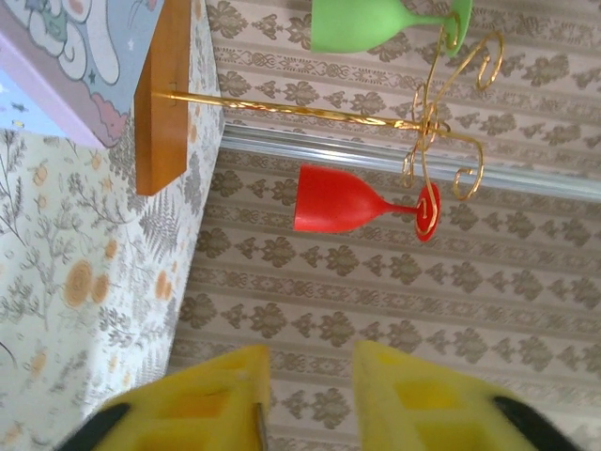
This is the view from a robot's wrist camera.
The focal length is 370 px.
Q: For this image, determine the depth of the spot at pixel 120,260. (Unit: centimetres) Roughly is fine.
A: 38 cm.
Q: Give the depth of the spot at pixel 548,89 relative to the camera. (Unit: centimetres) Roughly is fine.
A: 64 cm.
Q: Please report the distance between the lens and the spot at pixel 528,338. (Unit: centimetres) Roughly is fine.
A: 74 cm.
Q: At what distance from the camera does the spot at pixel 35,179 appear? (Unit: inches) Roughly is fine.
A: 10 in.
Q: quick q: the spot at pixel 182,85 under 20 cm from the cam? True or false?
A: False.
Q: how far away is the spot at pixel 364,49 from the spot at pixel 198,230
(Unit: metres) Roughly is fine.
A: 0.44 m.
